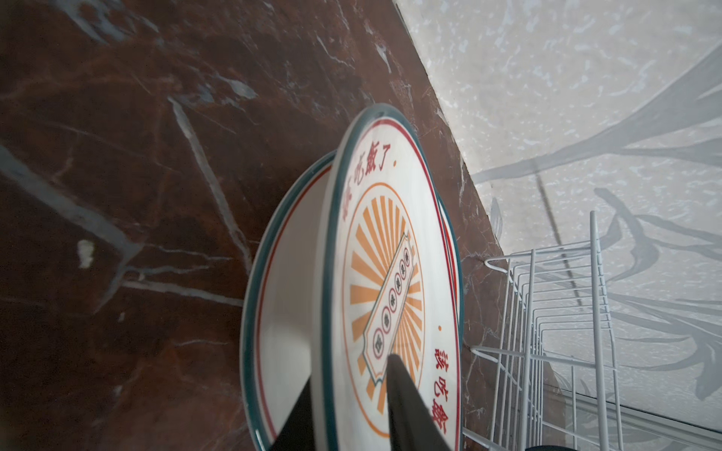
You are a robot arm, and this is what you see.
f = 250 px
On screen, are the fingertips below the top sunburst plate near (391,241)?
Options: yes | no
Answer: yes
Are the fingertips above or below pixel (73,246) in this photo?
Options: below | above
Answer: below
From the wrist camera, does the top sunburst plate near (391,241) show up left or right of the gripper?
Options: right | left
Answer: right
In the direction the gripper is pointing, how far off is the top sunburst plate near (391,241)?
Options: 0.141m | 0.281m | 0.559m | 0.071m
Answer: 0.071m
